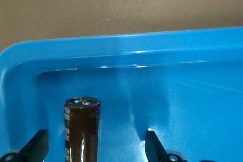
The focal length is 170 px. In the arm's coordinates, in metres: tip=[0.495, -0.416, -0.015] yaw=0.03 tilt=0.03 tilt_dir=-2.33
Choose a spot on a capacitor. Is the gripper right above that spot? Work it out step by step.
Capacitor: at (80, 137)
Where the gripper would land: (96, 139)
Gap right in the image: about -0.009 m
Gap up in the image: about 0.019 m
Image right, in the arm's axes = (cos(yaw), sin(yaw)) = (cos(0.03), sin(0.03)) = (1.000, 0.030)
Image up, in the arm's axes = (-sin(yaw), cos(yaw)) = (-0.030, 1.000)
Move = gap right * image right + gap up * image up = -0.009 * (1.000, 0.030) + 0.019 * (-0.030, 1.000) = (-0.010, 0.019) m
Goal = tip + move = (0.495, -0.416) + (-0.010, 0.019) = (0.485, -0.397) m
Distance to move = sqrt((-0.010)^2 + 0.019^2) = 0.021 m
Lined up (within 0.02 m)? 0.021 >= 0.02, so no
